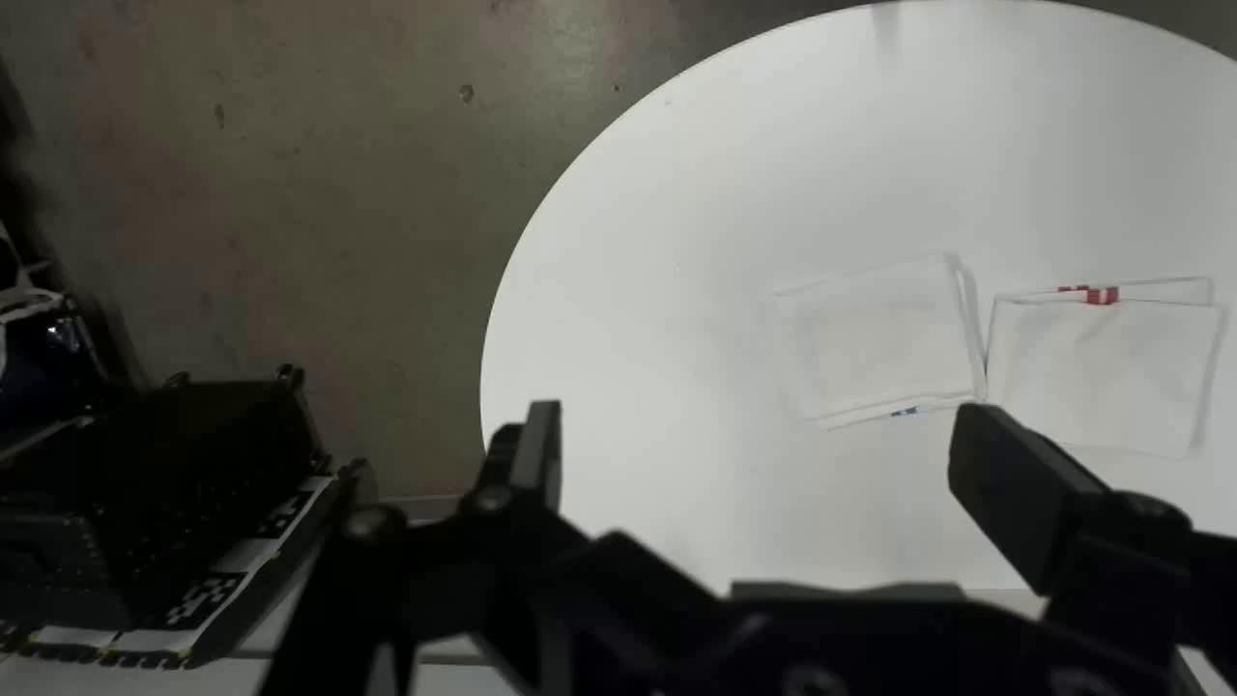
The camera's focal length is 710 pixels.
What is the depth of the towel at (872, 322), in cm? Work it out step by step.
Real span ~ 15.8 cm
Edge pixels: (862, 271), (891, 415)
Span in pixels = sqrt((891 - 862)**2 + (415 - 271)**2) = 147 px
Depth = focal length * real span / span in pixels = 710 * 15.8 / 147 = 76.3 cm
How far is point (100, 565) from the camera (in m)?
1.384
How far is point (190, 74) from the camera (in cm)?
186.2
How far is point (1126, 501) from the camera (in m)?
0.119
